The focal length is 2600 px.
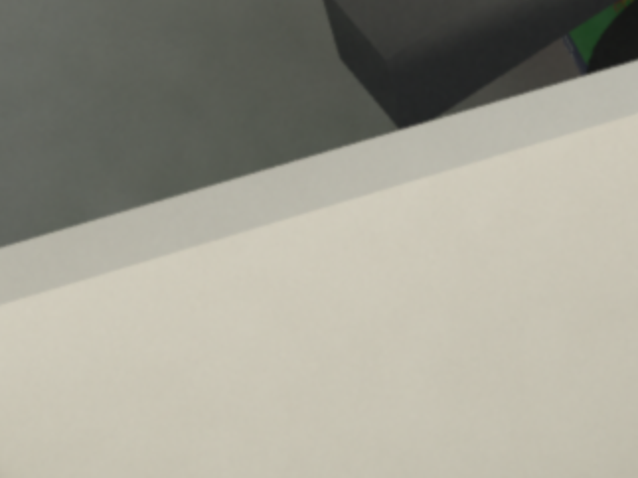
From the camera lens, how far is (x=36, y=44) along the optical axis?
772 millimetres

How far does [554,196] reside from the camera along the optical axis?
56.1 cm

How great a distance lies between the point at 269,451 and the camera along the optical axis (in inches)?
23.65

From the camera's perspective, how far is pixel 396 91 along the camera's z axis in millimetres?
597

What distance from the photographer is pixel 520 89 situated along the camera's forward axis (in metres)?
0.766

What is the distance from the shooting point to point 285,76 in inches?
30.19

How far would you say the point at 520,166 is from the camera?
54.7 centimetres
